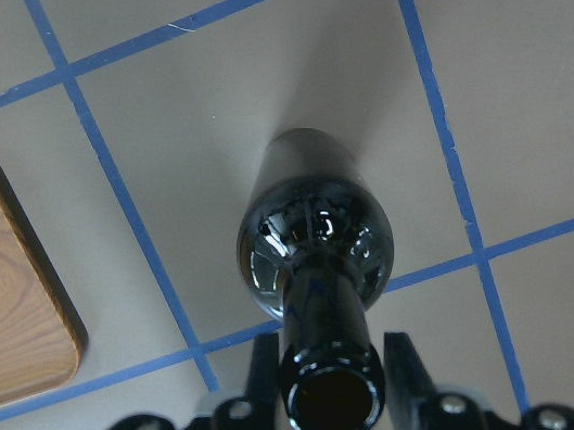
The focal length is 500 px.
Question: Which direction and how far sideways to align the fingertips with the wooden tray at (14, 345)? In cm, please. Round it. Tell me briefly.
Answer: From here, 24 centimetres to the left.

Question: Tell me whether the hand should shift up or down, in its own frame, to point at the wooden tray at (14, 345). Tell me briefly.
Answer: It's down.

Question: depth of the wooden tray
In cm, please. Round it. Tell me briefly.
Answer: It's about 42 centimetres away.

